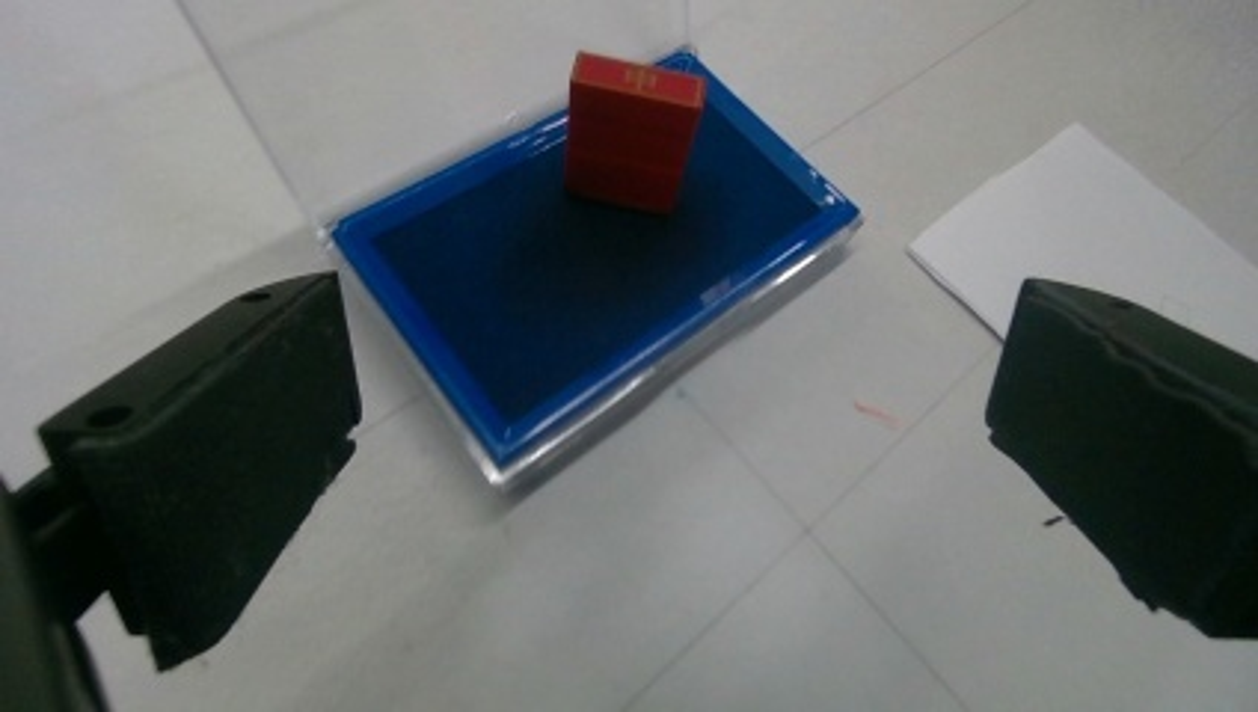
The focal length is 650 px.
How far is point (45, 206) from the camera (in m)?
0.185
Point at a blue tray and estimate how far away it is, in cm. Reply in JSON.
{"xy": [594, 315], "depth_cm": 17.3}
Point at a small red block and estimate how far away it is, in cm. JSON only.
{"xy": [633, 134], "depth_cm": 16.3}
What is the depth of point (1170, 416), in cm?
6.3
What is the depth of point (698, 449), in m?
0.176
